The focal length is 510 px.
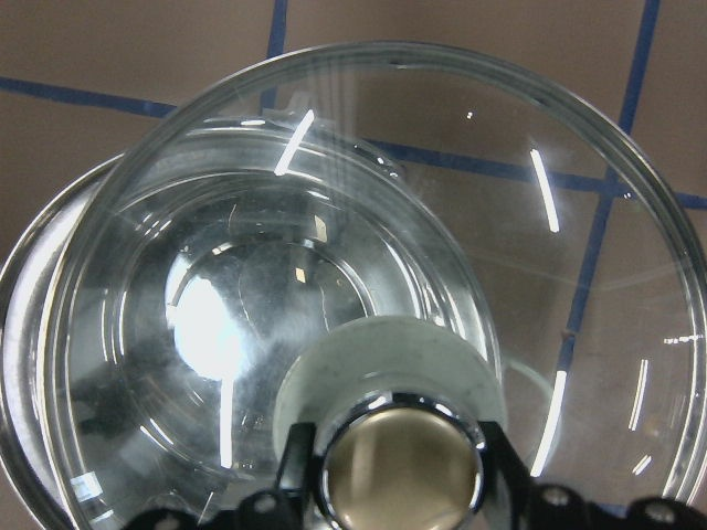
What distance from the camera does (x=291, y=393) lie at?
15.3 cm

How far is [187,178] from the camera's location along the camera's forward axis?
0.670 ft

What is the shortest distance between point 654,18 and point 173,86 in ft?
1.05

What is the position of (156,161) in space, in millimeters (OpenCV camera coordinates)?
(-73, -38, 189)

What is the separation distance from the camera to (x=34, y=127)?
0.35 metres

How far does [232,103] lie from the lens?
0.18m

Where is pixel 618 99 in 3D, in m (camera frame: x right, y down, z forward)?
(0.176, -0.111, 0.344)

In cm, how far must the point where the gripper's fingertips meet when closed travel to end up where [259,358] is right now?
11.8

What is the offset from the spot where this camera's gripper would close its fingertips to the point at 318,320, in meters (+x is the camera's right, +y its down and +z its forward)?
(-0.032, -0.028, 0.116)

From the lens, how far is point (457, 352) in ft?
0.49

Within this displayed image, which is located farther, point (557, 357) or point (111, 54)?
point (557, 357)

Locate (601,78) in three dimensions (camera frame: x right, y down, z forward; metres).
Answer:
(0.164, -0.124, 0.342)

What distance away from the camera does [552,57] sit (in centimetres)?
34.0

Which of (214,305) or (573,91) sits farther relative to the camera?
(573,91)

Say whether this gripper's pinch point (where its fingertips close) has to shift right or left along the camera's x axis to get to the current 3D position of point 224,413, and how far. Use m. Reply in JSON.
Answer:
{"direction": "left", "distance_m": 0.076}

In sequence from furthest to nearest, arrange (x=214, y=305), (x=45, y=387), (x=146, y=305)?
(x=214, y=305), (x=146, y=305), (x=45, y=387)

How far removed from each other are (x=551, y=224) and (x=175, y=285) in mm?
252

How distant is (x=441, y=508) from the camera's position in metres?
0.12

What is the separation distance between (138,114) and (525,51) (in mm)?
261

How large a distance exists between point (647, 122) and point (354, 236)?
0.757 feet

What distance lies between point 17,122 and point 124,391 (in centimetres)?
24.0

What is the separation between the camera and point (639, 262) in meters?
0.36

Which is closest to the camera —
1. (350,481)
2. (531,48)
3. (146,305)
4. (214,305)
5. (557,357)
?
(350,481)

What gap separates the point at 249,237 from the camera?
250mm

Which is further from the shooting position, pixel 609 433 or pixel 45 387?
pixel 609 433

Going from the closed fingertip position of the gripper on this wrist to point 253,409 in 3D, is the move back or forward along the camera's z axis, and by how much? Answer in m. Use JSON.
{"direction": "forward", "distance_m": 0.097}

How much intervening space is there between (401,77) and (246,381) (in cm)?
21.8
